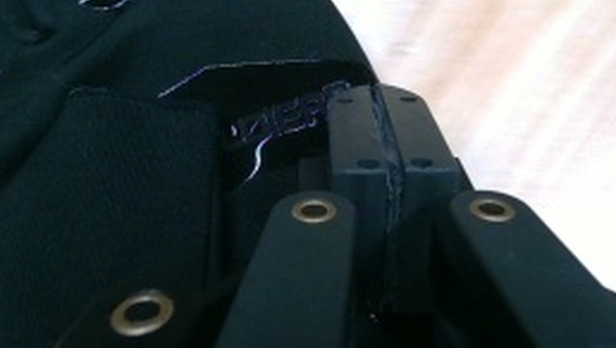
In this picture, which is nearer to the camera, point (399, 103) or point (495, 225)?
point (495, 225)

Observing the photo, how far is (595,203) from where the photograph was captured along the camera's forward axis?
0.392 feet

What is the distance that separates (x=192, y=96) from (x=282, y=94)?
0.061 ft

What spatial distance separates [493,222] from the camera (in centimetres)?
7.2

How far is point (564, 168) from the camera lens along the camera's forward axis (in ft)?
0.40

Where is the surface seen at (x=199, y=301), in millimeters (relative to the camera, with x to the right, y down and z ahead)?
(-13, 15, 63)

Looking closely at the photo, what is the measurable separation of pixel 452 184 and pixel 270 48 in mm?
50

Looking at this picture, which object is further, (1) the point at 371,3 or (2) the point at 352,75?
(1) the point at 371,3

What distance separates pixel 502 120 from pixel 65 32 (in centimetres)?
10.4

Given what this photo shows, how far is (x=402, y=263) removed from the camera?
8.6 centimetres

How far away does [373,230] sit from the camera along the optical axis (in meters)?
0.09

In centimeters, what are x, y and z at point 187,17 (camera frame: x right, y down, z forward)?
(-2.7, -3.5, 11.4)

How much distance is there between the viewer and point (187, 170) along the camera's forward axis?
0.10m

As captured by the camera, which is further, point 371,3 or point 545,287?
point 371,3

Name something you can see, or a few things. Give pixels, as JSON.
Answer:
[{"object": "black glove", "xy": [94, 129]}]

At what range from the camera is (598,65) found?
0.434 feet

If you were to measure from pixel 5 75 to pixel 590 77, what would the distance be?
139 mm

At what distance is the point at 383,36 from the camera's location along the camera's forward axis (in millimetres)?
132
